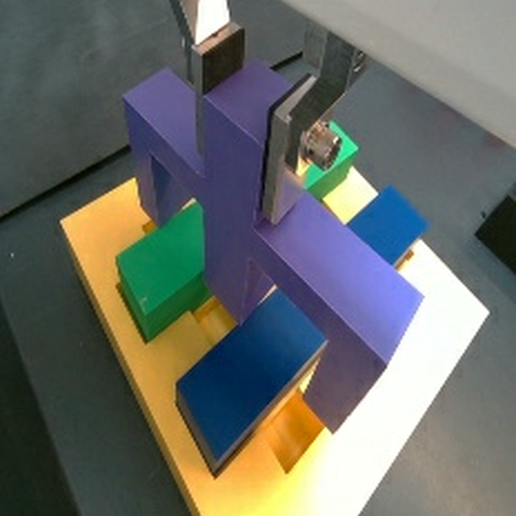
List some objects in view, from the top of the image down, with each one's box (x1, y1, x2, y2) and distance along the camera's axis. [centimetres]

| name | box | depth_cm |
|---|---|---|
| green block | [305, 122, 358, 200] | 26.8 |
| black block | [476, 185, 516, 271] | 34.8 |
| blue block | [347, 187, 427, 265] | 24.8 |
| green block | [116, 205, 209, 340] | 21.0 |
| blue block | [176, 291, 327, 474] | 18.3 |

